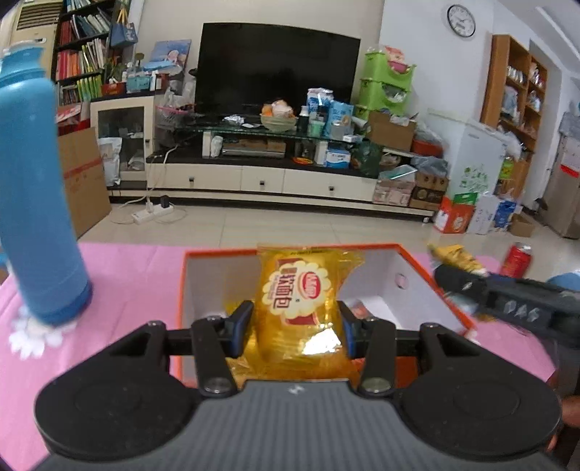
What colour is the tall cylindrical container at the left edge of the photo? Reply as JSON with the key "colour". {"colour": "blue"}
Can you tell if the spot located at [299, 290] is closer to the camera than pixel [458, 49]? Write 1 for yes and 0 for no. 1
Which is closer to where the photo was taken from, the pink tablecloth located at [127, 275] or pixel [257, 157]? The pink tablecloth located at [127, 275]
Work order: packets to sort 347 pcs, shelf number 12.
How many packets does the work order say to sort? The work order says to sort 347 pcs.
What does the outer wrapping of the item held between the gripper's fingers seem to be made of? It seems to be made of clear, shiny plastic.
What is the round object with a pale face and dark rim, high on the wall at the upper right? A wall clock.
